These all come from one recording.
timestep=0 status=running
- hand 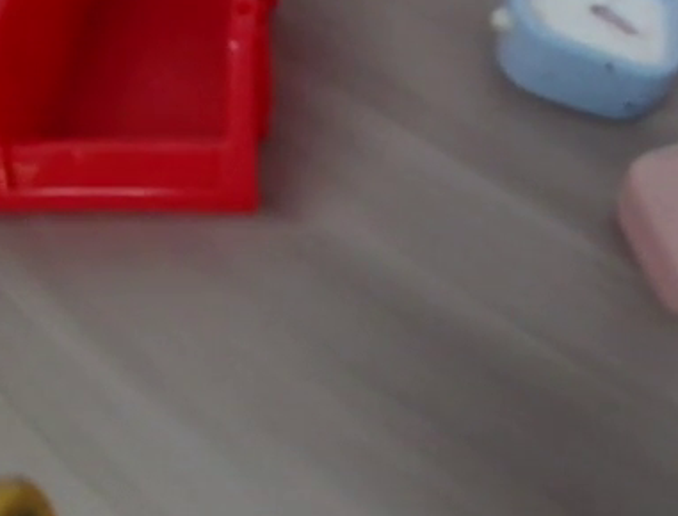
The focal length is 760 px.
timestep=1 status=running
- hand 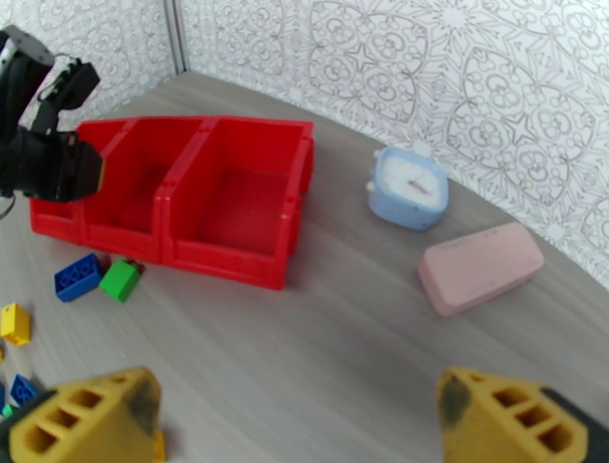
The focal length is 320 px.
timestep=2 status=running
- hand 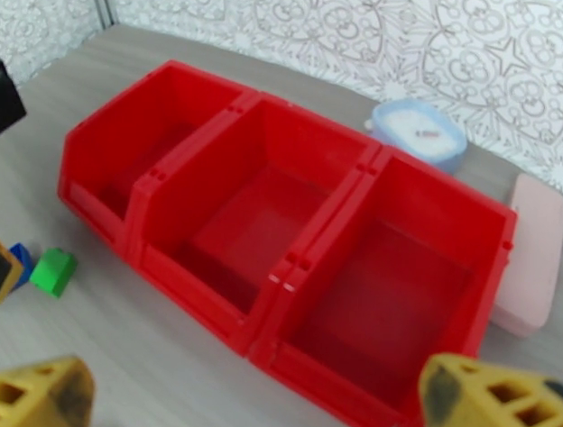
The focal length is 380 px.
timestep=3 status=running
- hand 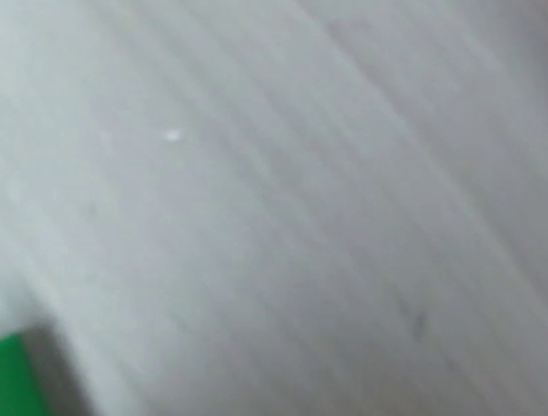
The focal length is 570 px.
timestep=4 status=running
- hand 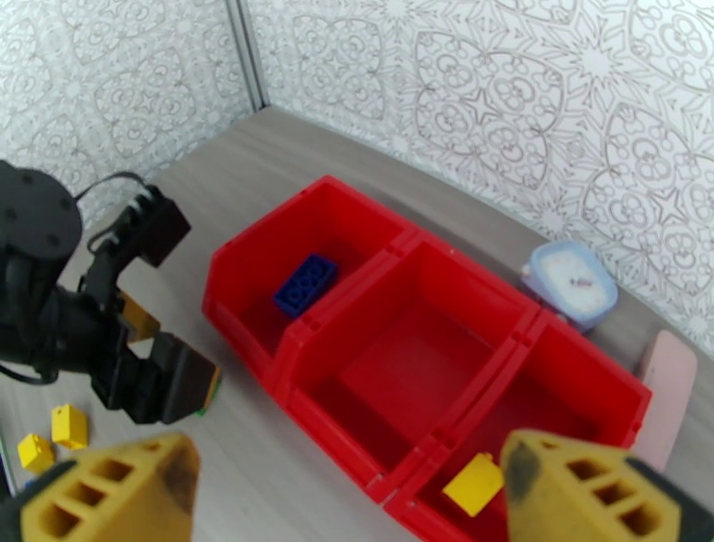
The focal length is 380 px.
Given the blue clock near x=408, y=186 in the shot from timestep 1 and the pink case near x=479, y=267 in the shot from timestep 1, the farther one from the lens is the blue clock.
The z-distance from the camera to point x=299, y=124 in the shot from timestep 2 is 308 mm.
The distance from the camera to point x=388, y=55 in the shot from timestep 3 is 93 mm.
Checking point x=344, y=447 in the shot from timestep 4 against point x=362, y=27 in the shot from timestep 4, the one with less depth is point x=344, y=447 in the shot from timestep 4.
